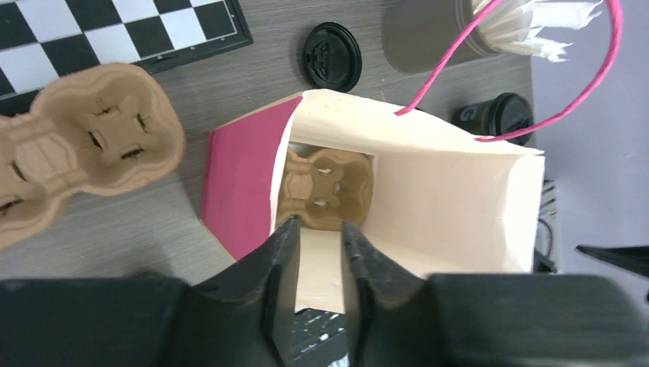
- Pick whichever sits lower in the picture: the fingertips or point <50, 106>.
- The fingertips
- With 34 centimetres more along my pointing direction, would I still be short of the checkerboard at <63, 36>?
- No
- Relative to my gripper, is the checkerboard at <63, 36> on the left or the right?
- Left
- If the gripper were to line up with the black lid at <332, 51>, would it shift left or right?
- Right
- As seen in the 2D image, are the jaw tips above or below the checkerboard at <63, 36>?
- Below
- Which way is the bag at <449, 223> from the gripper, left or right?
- Right
